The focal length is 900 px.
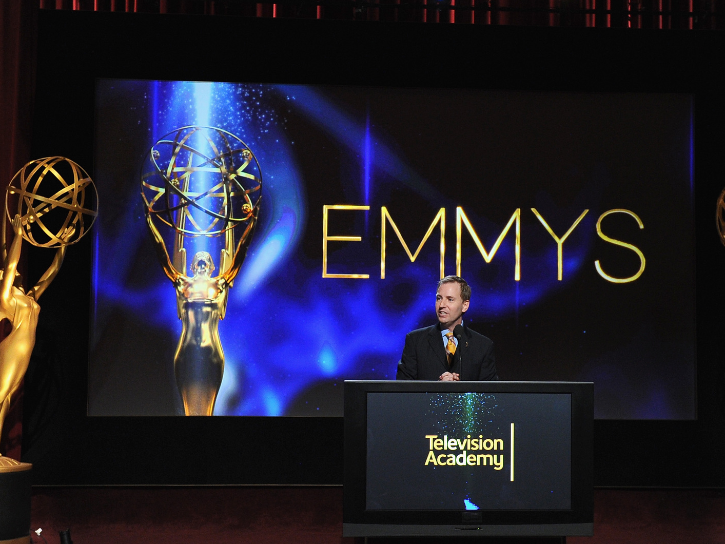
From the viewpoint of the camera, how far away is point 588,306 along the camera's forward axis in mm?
6499

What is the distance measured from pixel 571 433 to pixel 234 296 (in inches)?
146

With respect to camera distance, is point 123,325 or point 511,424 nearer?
point 511,424

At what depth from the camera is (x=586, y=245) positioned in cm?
655

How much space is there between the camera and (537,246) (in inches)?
258

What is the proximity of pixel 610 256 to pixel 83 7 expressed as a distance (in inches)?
172

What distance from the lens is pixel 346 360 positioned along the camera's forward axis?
641 cm

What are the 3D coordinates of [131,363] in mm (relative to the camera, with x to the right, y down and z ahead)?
(-1620, 640, 6374)

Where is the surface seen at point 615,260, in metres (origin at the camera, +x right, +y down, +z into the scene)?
(1.86, -0.09, 6.54)

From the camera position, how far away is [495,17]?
7012 millimetres

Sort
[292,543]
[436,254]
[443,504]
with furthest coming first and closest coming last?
[436,254]
[292,543]
[443,504]

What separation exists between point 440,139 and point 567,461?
384cm

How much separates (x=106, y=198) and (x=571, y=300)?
11.2 ft

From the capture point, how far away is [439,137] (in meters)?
6.63

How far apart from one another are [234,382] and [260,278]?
754mm

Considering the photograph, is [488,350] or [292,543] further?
[292,543]

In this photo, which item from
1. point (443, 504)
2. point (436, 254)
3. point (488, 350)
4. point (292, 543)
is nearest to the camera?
point (443, 504)

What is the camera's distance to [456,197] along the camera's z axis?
260 inches

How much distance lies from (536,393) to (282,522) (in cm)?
334

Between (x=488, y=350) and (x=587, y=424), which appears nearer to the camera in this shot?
(x=587, y=424)

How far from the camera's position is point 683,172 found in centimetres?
663

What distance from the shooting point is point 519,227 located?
6.56m

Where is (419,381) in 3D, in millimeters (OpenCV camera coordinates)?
(203, 385, 3155)
